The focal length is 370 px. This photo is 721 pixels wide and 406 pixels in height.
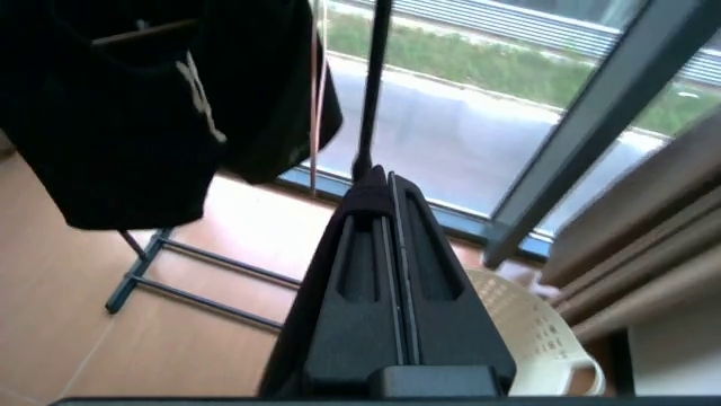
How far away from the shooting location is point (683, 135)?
2.595 feet

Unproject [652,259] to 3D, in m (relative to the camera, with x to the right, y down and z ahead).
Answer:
(0.739, 0.139, 0.907)

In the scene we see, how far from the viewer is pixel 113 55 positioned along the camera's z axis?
1.509ft

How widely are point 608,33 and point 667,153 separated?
12.20 inches

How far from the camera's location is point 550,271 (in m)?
1.293

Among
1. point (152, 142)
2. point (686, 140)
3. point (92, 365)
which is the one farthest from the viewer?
point (92, 365)

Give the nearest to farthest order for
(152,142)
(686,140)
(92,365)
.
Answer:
1. (152,142)
2. (686,140)
3. (92,365)

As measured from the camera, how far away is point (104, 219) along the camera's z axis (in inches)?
24.96

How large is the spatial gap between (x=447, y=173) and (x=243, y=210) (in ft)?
2.627

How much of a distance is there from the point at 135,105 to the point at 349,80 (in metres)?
0.743

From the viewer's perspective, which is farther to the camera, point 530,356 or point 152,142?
point 530,356

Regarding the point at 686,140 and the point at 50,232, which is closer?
the point at 686,140

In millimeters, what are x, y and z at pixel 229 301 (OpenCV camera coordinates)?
(-446, 335, 1257)

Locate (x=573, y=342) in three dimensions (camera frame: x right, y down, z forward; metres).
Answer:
(0.572, 0.365, 0.962)

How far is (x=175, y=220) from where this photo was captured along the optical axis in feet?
2.296

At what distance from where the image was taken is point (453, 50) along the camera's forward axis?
3.191ft

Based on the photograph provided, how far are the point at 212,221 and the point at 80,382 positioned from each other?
629 millimetres

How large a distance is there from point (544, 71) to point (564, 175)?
277 millimetres

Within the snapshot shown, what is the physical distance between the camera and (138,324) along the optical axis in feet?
3.899

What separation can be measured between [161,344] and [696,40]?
4.992ft

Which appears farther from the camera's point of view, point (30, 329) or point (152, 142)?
point (30, 329)

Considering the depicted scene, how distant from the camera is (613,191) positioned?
39.19 inches

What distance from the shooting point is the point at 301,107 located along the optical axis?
66.9 centimetres
